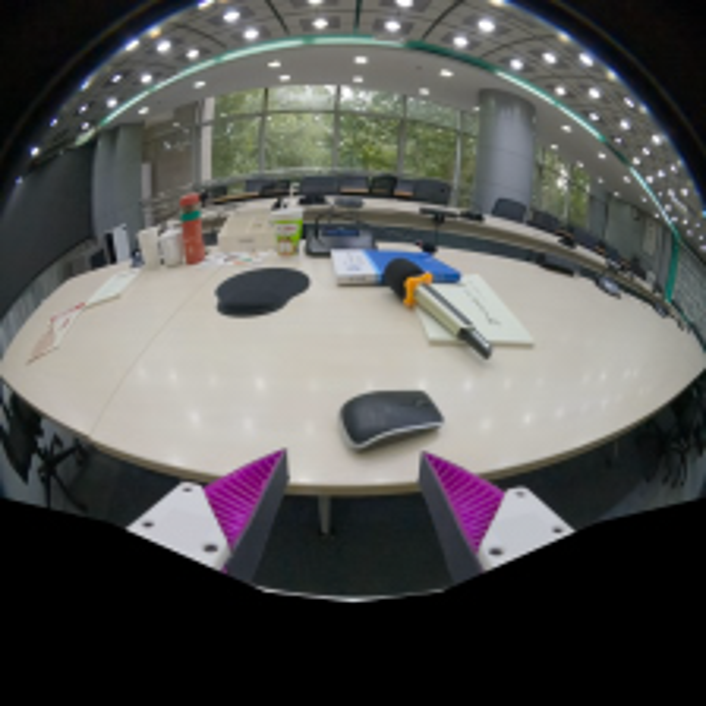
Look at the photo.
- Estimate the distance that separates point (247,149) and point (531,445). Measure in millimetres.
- around 5829 mm
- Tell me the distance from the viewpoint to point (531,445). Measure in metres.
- around 0.259 m
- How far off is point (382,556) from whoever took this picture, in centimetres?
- around 74.2 cm
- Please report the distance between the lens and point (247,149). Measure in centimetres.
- around 388.3 cm
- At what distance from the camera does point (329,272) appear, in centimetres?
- around 64.1 cm
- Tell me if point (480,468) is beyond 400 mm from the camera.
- no
